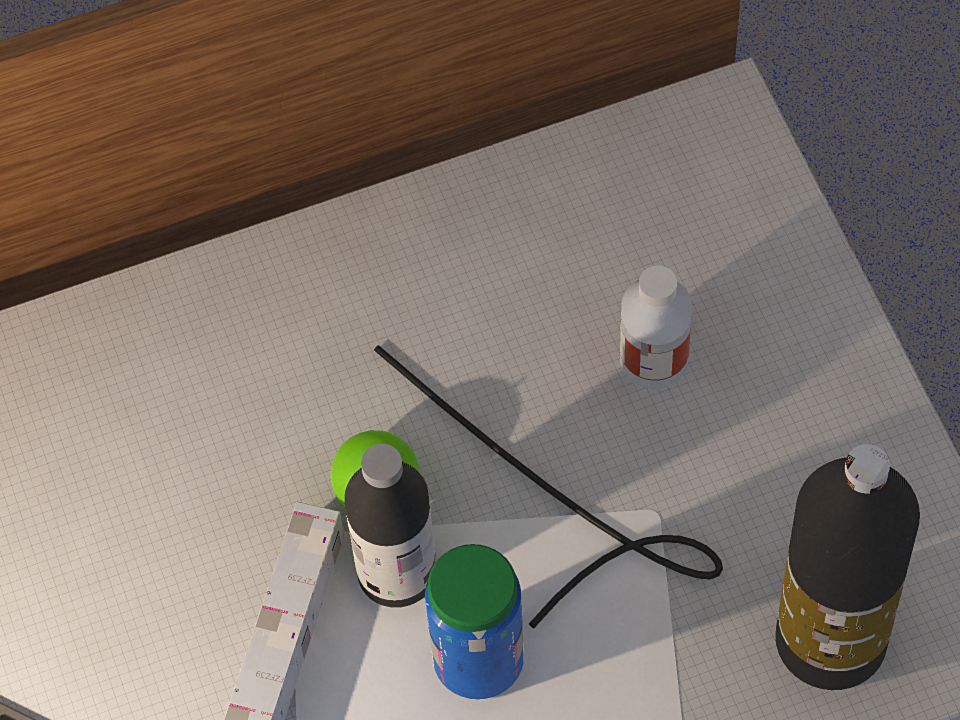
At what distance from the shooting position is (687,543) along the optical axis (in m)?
2.20

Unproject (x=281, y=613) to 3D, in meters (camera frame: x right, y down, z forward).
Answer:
(-0.154, 0.197, 2.137)

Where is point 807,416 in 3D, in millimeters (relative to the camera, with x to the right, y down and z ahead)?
(268, 46, 2257)

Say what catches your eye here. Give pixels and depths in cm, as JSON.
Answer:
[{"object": "jar", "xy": [475, 621], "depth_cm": 201.9}]

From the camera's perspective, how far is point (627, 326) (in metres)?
2.21

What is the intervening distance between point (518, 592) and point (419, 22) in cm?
52.0

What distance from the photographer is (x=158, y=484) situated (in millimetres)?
2246

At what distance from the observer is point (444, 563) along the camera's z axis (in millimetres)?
2042

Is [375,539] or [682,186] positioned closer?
[375,539]

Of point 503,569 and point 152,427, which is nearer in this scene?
point 503,569

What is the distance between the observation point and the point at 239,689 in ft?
6.92

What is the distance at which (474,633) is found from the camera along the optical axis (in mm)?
2033

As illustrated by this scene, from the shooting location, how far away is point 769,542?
7.232 ft

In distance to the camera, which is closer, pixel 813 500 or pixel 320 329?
pixel 813 500

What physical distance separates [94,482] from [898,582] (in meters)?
0.67

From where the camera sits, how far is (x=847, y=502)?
6.270 ft

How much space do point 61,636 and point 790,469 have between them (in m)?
0.60

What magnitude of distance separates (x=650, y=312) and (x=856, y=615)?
1.036ft
